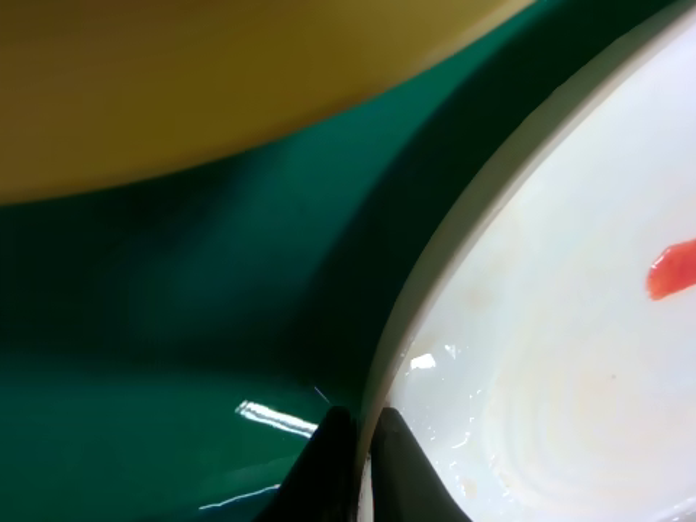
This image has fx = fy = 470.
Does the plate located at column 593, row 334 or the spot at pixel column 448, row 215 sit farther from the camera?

The plate located at column 593, row 334.

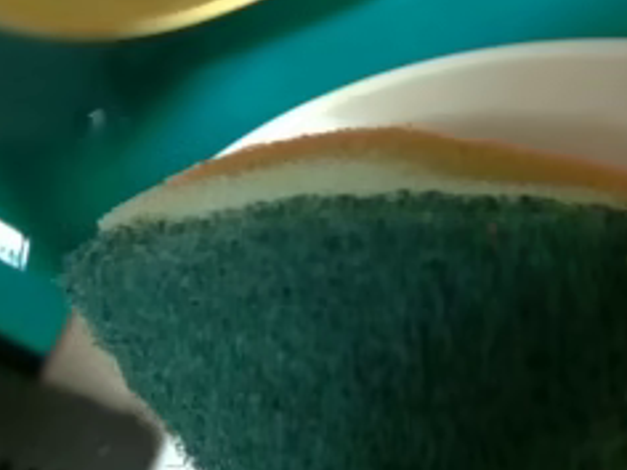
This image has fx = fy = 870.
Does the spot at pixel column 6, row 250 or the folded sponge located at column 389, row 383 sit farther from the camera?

The spot at pixel column 6, row 250.

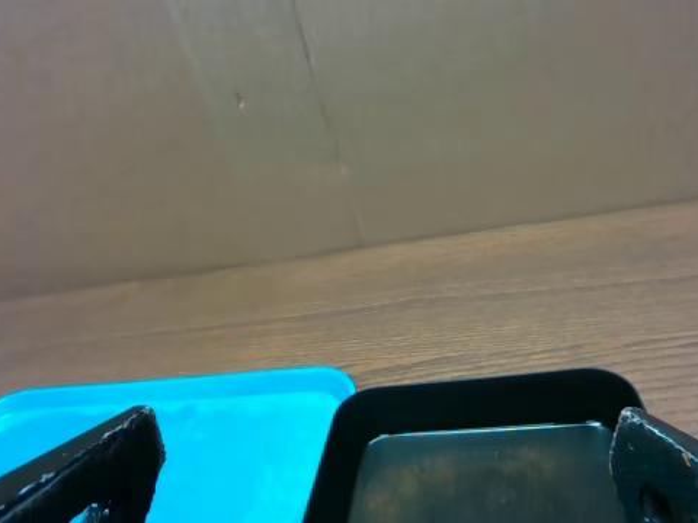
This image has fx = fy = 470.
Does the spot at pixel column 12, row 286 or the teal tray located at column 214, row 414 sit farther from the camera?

The spot at pixel column 12, row 286.

